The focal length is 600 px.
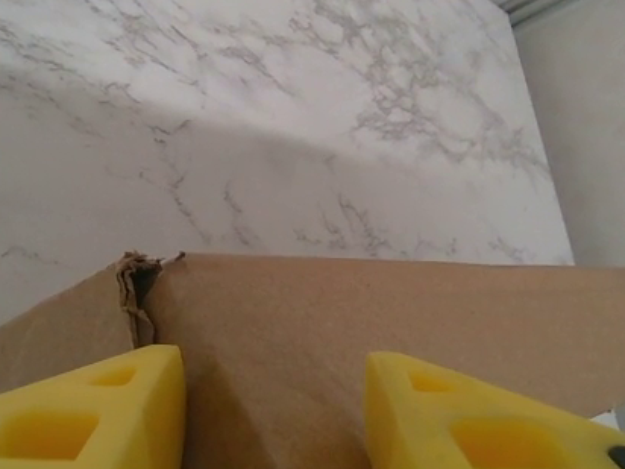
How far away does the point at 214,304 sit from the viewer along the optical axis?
0.338ft

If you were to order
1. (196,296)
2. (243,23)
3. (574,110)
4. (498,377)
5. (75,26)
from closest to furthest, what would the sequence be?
(196,296) → (498,377) → (75,26) → (243,23) → (574,110)

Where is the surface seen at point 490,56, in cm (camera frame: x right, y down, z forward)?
(21.0, -21.0, 70.5)

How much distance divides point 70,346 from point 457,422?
0.247 ft

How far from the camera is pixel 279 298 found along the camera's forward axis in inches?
4.49

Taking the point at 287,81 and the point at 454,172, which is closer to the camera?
the point at 287,81

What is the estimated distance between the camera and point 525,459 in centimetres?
7.4

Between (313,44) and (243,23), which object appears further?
(313,44)

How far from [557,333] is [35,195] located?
20.9 centimetres

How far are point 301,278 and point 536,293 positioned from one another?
101 millimetres

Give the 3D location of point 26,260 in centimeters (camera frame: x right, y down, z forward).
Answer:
(-12.0, 1.1, 24.0)

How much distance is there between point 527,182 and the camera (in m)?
0.670

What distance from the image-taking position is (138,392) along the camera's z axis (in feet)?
0.246

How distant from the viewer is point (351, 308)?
12.5cm

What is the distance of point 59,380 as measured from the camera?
3.04 inches

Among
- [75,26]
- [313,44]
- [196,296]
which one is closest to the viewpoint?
[196,296]

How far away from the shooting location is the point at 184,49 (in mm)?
339

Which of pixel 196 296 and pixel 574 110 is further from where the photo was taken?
pixel 574 110

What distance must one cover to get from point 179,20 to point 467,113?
0.355 m

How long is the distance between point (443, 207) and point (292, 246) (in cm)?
19.8

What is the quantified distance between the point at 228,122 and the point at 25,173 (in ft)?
0.436

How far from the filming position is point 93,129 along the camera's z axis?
0.918 ft

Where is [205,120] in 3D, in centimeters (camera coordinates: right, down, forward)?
(-6.2, -6.6, 33.7)
